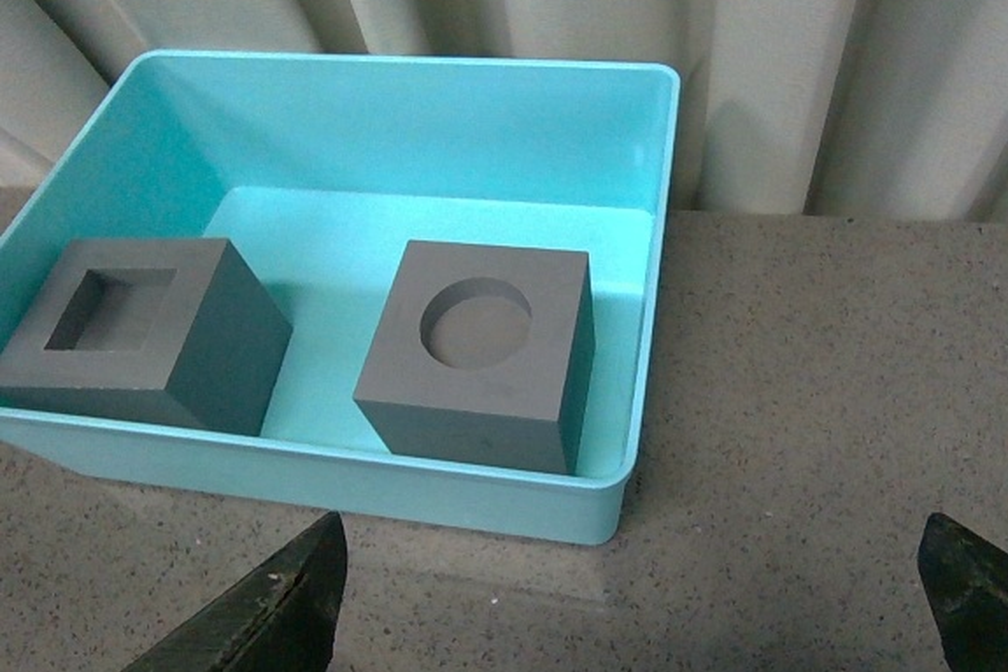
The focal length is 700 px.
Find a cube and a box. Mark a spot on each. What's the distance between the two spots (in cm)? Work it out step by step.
Cube: pixel (162, 332), depth ≈ 32.3 cm
Box: pixel (321, 164), depth ≈ 45.4 cm
Offset in the image plane ≈ 12.2 cm
Depth offset = 45.4 − 32.3 = 13.1 cm
Straight-line distance = √(offset in the image plane² + depth offset²) = √(12.2² + 13.1²) = 17.9 cm
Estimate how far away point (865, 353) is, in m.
0.38
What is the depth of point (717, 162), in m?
0.43
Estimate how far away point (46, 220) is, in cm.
35.5
